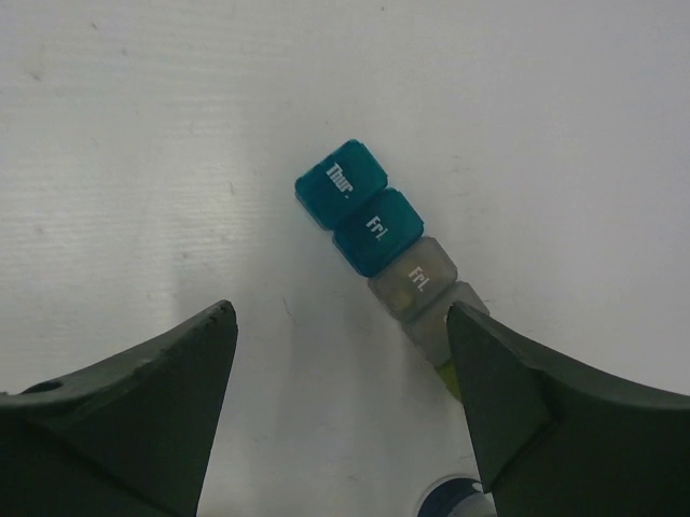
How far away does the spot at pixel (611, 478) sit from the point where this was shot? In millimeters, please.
about 63mm
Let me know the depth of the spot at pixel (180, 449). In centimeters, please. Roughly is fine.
about 10cm
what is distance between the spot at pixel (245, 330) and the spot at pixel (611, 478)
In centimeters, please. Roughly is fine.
about 17cm
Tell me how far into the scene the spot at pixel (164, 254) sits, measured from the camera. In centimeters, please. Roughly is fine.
about 20cm
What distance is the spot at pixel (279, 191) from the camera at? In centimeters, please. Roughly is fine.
about 21cm
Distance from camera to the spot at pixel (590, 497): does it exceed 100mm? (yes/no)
no
